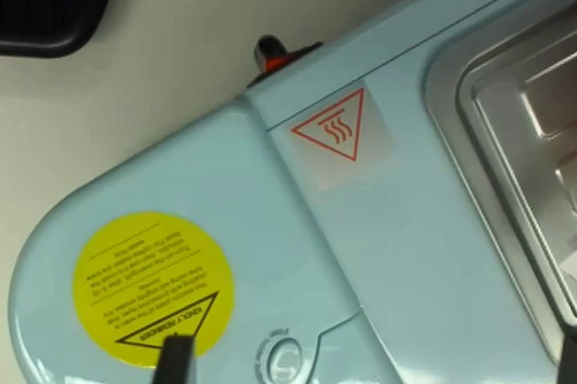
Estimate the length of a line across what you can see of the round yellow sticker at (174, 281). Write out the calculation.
Real size ≈ 6.4 cm
Edges: (75, 307), (229, 267)
Apparent size = √((229 - 75)² + (307 - 267)²) = 159 px
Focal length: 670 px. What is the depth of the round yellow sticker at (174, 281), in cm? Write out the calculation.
Distance from the camera = focal length × real size / apparent size = 670 × 6.4 / 159 = 27.0 cm
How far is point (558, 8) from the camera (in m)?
0.245
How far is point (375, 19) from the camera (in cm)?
25.0
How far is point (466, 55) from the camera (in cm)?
24.9
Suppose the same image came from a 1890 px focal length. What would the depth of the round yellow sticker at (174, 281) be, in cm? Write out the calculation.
Distance from the camera = focal length × real size / apparent size = 1890 × 6.4 / 159 = 76.1 cm
